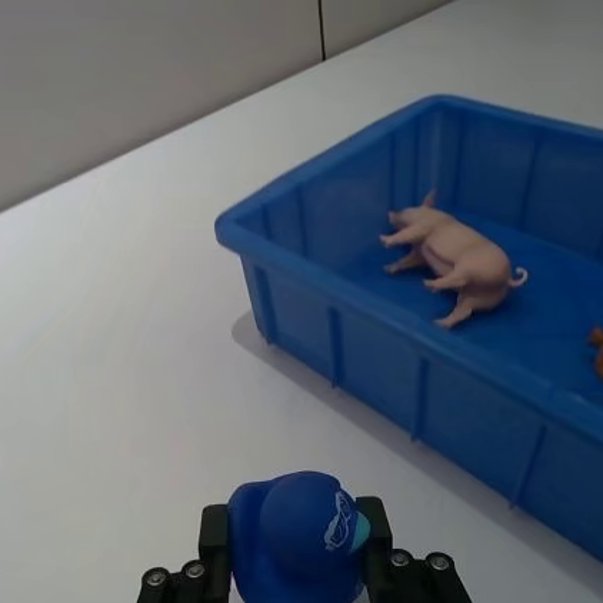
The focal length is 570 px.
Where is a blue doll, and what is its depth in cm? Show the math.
Pixel: (296, 550)
Opposite edges: (230, 554), (365, 546)
Size in the image = √((365 - 230)² + (554 - 546)²) = 135 px
Real size ≈ 3.9 cm
Depth = focal length · real size / size in the image = 570 · 3.9 / 135 = 16.5 cm
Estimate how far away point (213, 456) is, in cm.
24.9
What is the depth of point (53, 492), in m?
0.242
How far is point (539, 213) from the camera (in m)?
0.313
